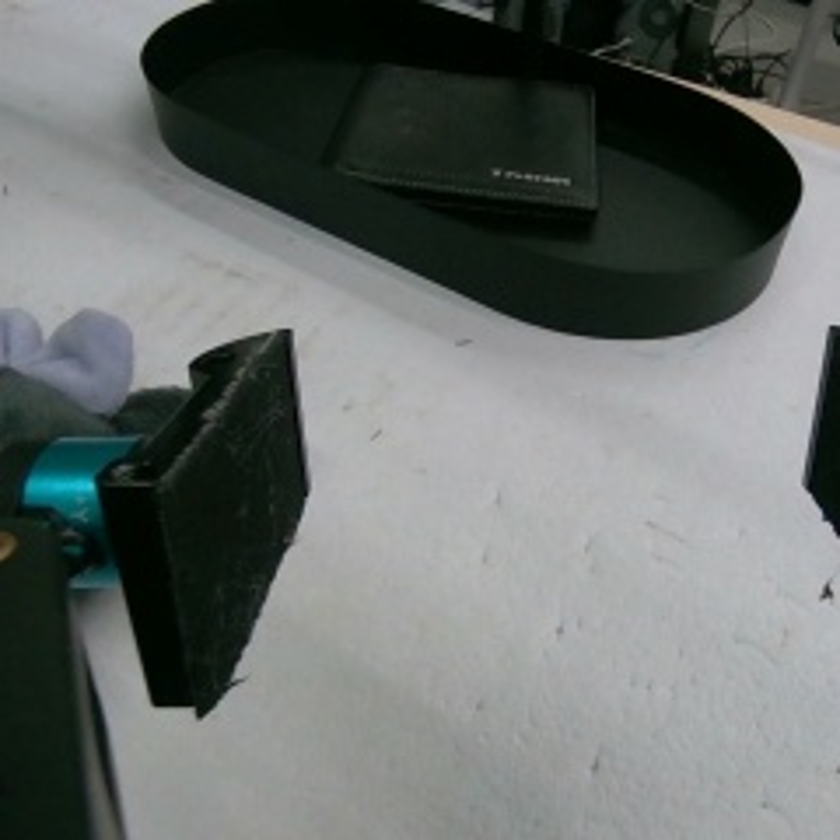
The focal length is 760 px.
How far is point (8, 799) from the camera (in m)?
0.05
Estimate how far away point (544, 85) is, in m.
0.36
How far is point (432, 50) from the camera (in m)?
0.39
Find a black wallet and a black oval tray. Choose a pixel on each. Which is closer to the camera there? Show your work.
Black wallet: at (467, 141), depth ≈ 32.2 cm
Black oval tray: at (253, 61), depth ≈ 39.1 cm
Comparison: 32.2 < 39.1
Answer: black wallet
